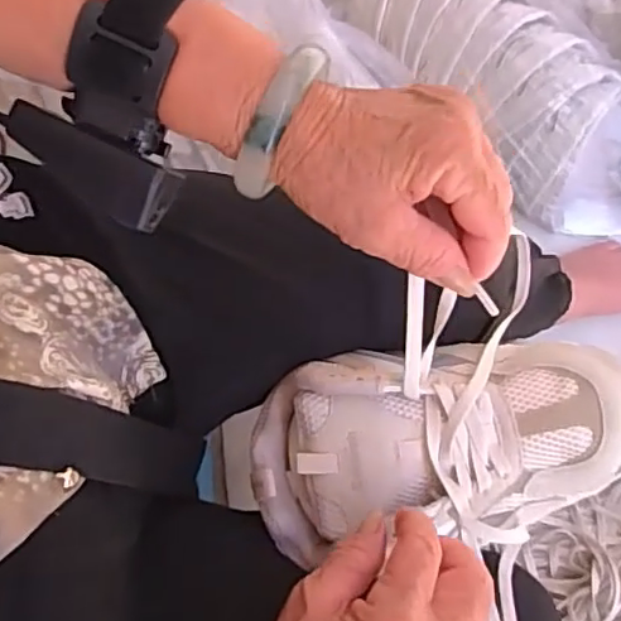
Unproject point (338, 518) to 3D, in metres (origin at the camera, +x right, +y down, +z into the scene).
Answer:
(0.016, 0.108, 0.394)

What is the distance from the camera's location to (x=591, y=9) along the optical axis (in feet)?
2.418

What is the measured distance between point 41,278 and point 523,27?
22.88 inches

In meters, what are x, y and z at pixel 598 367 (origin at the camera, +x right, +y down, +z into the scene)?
(0.162, 0.031, 0.407)

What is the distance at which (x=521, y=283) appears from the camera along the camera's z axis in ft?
1.578

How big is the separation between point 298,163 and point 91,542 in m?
0.178

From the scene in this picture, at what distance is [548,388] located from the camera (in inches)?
16.05

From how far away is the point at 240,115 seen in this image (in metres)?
0.272

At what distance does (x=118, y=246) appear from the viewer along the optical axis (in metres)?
0.377

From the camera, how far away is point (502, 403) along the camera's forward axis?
40.7 cm

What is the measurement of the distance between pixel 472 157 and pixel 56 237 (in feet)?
0.705

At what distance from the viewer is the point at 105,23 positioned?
25.8cm

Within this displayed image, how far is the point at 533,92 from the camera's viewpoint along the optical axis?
72.4cm

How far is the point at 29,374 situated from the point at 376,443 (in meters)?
0.184

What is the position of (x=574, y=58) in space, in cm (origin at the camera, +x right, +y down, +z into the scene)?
(26.6, -25.4, 71.1)

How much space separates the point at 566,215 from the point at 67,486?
684 millimetres

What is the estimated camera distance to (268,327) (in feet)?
1.315
